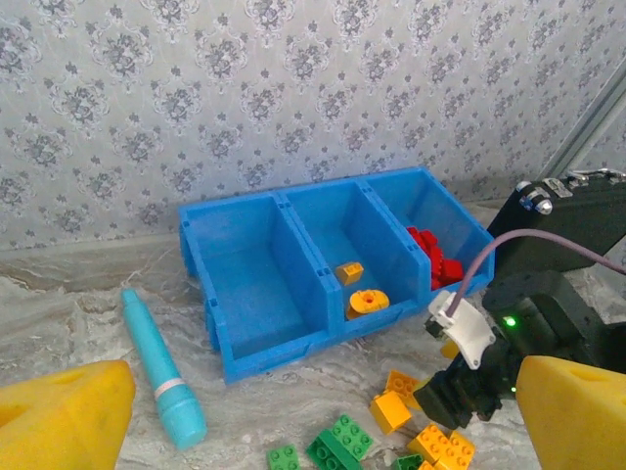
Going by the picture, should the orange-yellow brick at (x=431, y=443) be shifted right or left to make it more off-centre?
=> right
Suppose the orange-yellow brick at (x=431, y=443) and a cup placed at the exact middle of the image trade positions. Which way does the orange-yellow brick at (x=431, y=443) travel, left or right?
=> left
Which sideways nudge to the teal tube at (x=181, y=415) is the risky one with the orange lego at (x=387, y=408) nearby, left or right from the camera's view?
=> right
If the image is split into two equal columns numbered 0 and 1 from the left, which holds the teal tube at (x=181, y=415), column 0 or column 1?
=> column 0
